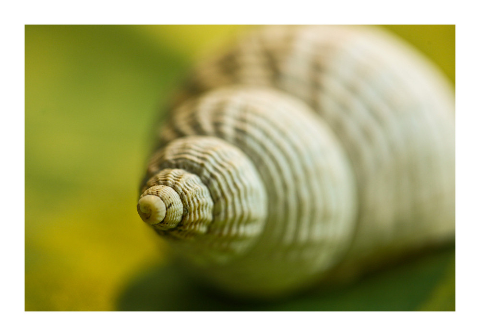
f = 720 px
What's the actual width across the spiral shell at (303, 160), in mm?
=> 18
